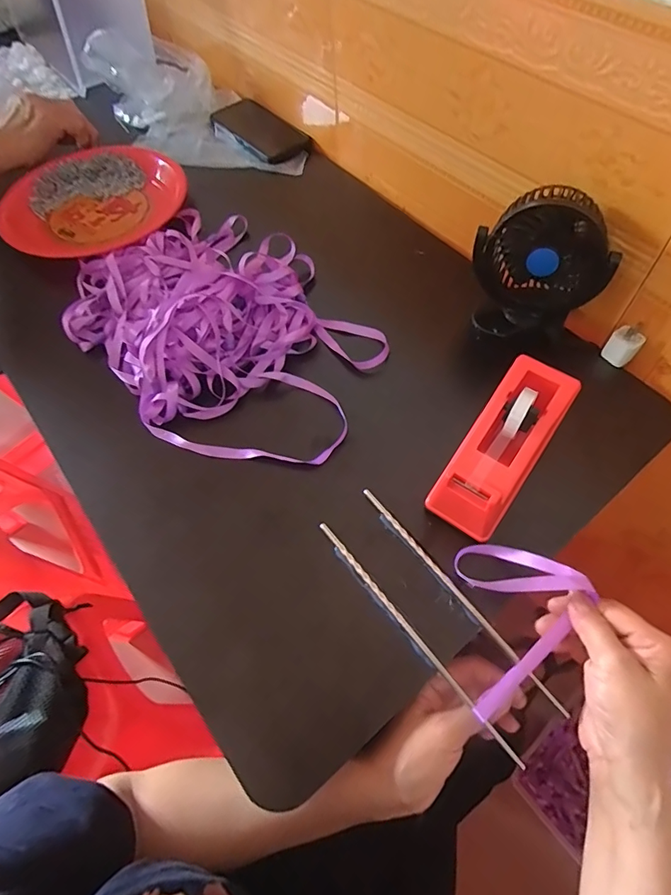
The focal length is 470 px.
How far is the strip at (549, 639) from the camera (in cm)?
36.2
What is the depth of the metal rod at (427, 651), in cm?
36.2
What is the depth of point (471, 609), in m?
0.371
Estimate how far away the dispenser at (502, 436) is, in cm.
39.1
